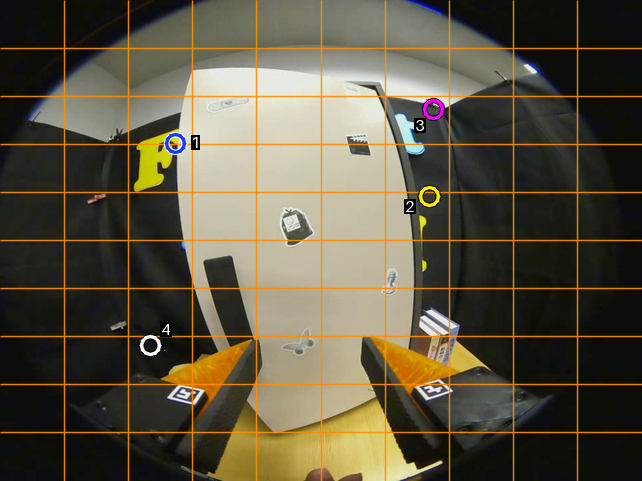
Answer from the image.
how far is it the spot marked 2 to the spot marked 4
Approx. 158.2 centimeters
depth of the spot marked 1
Approx. 72.4 centimeters
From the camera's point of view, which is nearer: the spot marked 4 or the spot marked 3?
The spot marked 4
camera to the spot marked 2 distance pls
Approx. 93.8 centimeters
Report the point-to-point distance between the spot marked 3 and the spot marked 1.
Approx. 136.2 centimeters
